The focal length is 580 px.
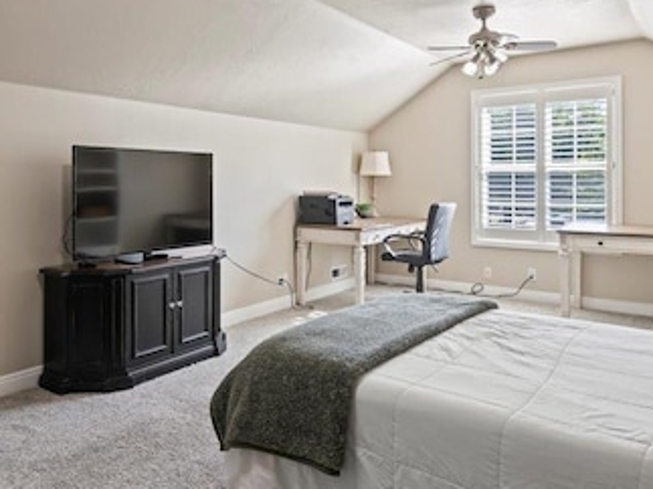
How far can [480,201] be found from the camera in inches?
249

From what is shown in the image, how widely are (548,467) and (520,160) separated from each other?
489cm

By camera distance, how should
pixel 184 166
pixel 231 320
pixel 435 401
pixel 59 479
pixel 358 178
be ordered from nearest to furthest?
pixel 435 401 → pixel 59 479 → pixel 184 166 → pixel 231 320 → pixel 358 178

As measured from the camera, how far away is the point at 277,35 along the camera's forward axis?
402cm

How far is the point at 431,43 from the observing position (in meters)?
5.17

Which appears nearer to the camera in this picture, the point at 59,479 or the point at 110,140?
the point at 59,479

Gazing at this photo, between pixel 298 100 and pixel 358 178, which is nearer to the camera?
pixel 298 100

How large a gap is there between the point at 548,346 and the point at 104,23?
274 centimetres

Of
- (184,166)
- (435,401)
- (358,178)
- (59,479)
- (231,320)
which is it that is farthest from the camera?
(358,178)

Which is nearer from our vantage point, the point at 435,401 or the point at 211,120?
the point at 435,401

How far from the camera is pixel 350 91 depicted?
18.4 ft

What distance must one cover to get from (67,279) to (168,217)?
2.81ft

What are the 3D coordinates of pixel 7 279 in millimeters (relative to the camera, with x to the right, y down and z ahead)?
(-1883, 207, 3197)

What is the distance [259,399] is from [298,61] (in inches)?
126

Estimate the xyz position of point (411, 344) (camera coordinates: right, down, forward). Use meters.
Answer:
(0.29, 0.36, 2.25)

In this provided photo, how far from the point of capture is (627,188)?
5.64m

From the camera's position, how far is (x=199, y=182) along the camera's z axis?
13.6ft

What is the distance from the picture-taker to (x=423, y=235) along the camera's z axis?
5645 millimetres

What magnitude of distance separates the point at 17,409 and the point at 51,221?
111 cm

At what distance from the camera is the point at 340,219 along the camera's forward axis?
18.3 ft

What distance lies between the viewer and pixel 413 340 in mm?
2270

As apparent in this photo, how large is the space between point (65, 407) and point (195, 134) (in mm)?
2284

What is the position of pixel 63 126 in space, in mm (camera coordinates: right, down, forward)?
(-1688, -758, 3449)
